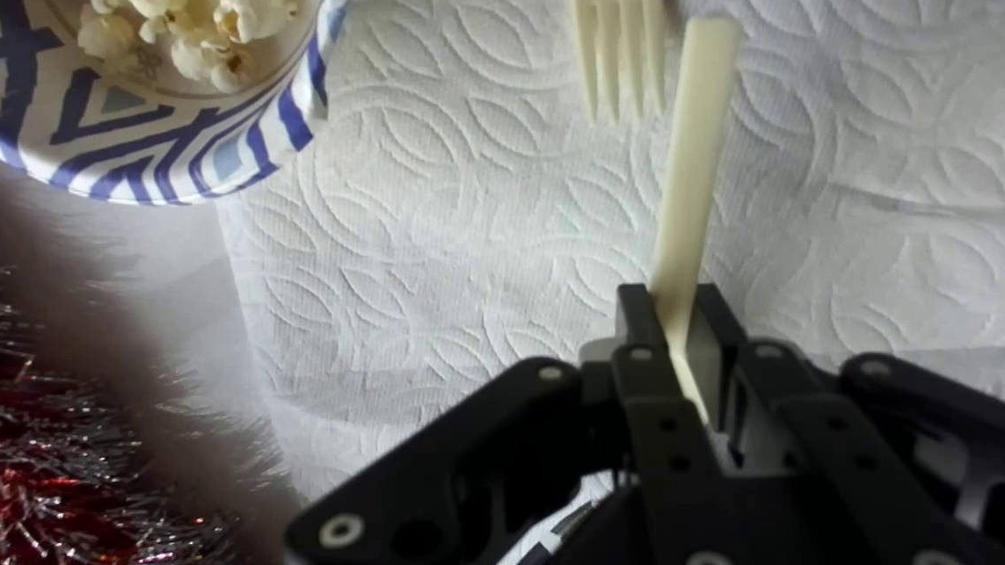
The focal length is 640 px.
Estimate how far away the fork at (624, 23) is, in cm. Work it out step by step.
Actual span ≈ 2.5 cm
Edge pixels: (574, 29), (664, 20)
Span in pixels = sqrt((664 - 574)^2 + (29 - 20)^2) = 90 px
Distance = focal length * actual span / span in pixels = 640 * 2.5 / 90 = 17.8 cm
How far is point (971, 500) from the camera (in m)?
0.10
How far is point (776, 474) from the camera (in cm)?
9.7
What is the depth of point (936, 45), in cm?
17.2
